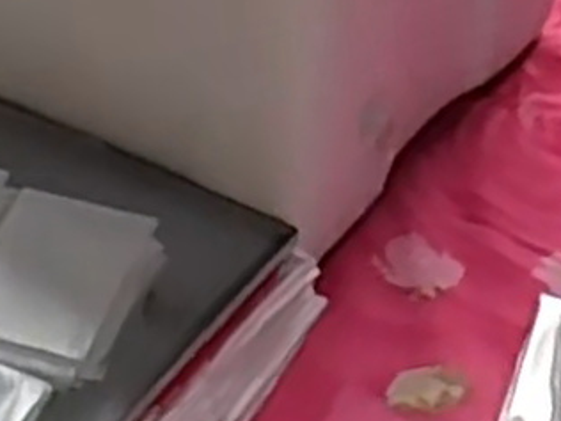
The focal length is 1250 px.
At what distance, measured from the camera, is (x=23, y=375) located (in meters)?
0.477

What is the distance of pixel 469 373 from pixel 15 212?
21.3 centimetres

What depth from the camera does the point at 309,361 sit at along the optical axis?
0.568 m

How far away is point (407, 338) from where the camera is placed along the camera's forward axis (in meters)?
0.582

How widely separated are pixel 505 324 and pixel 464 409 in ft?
0.180

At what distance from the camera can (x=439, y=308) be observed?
1.959ft

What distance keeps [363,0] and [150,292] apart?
5.87 inches

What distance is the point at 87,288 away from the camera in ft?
1.696

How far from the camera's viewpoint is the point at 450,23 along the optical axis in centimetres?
63.8

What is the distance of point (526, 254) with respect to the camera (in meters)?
0.626

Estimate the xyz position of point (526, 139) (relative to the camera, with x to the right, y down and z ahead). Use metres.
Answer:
(0.129, -0.037, 0.694)

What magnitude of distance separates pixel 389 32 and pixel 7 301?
205 millimetres

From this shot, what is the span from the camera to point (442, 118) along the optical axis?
0.699m

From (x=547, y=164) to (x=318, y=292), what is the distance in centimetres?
15.4

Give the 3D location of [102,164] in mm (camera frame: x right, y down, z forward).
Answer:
(-84, -22, 586)

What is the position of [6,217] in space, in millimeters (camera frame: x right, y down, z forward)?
(-119, 3, 540)

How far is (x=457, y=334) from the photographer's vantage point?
1.913 ft

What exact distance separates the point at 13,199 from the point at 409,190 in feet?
0.693
